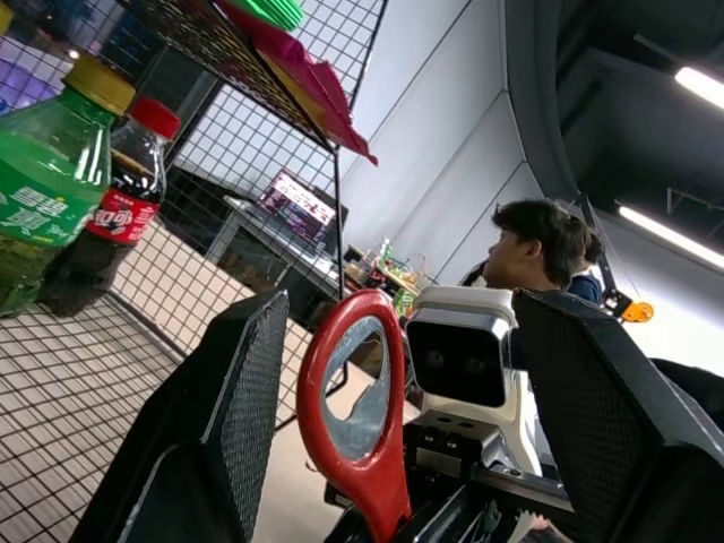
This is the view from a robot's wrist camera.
Query: Looking at this photo, what's the depth of the spot at <600, 525>? Reply in plain English.
Result: The depth of the spot at <600, 525> is 0.068 m.
Query: Report the point-to-point distance between the spot at <63, 370> and the spot at <61, 132>. Reply in plain English.
Result: The actual distance between the spot at <63, 370> and the spot at <61, 132> is close to 0.135 m.
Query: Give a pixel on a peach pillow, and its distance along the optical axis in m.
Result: I can't see the peach pillow here.
Query: How far is the person @ <537, 242> from where the picture was taken? Reply in plain English.
Result: The image puts the person @ <537, 242> at a depth of 1.014 m.
